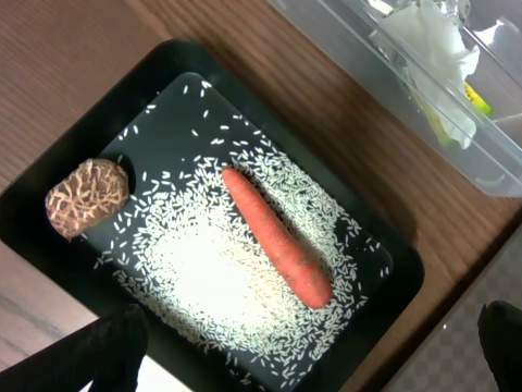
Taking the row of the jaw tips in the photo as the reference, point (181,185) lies above it.
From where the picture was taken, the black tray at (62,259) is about 26.1 cm away.
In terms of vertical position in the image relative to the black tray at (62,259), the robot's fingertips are further down.
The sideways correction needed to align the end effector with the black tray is 18.8 cm left.
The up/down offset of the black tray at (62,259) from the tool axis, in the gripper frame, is 8.5 cm down.
